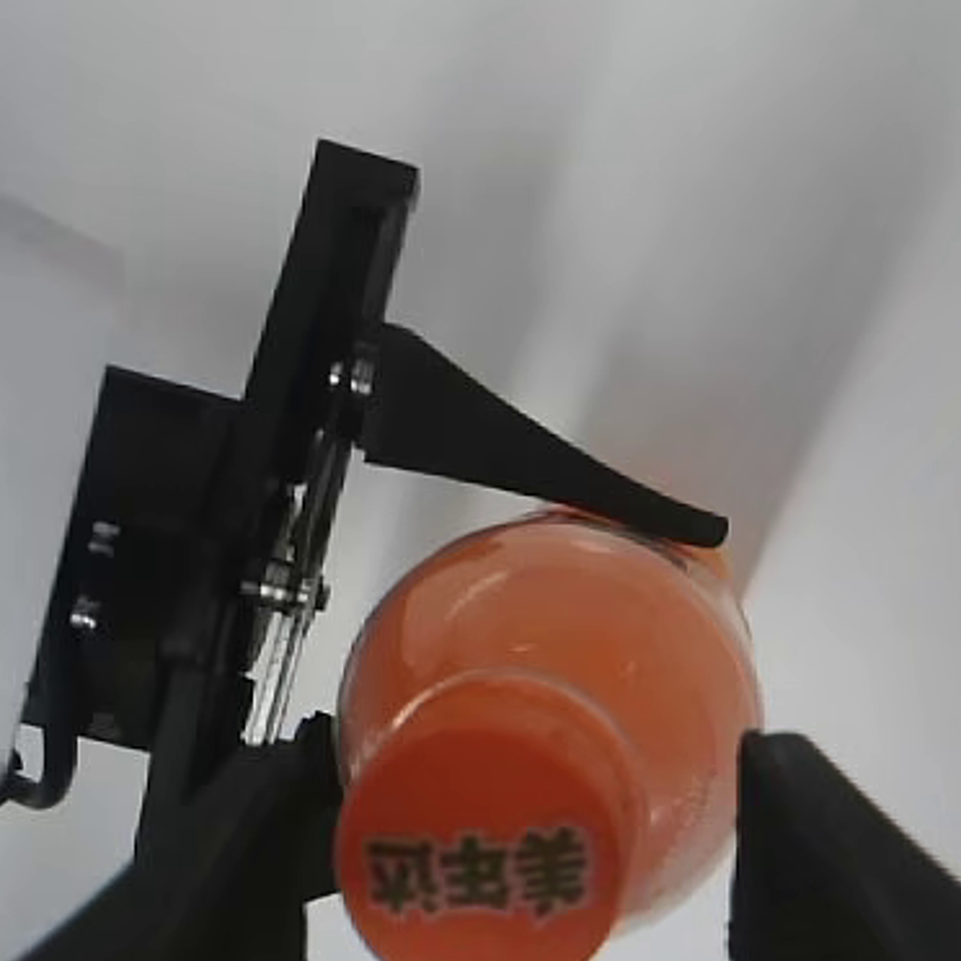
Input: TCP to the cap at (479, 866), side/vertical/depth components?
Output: Left 0.4 centimeters, down 0.4 centimeters, forward 0.1 centimeters
